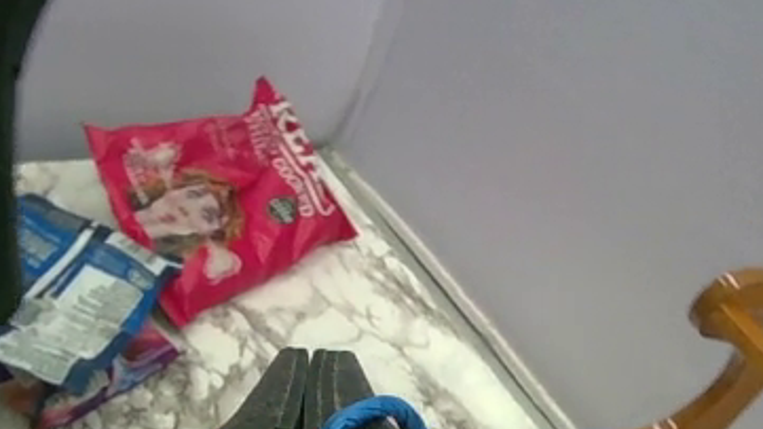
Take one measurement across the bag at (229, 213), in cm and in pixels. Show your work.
Physical size: about 16.1 cm
Endpoints: (181, 120), (264, 280)
Size in pixels = sqrt((264 - 181)^2 + (280 - 120)^2) = 180 px
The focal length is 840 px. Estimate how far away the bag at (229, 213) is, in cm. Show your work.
Distance from the camera = focal length * physical size / size in pixels = 840 * 16.1 / 180 = 75.1 cm
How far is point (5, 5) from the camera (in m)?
0.26
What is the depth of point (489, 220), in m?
0.83
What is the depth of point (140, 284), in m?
0.63
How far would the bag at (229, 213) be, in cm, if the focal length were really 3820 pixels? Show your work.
Distance from the camera = focal length * physical size / size in pixels = 3820 * 16.1 / 180 = 341.7 cm
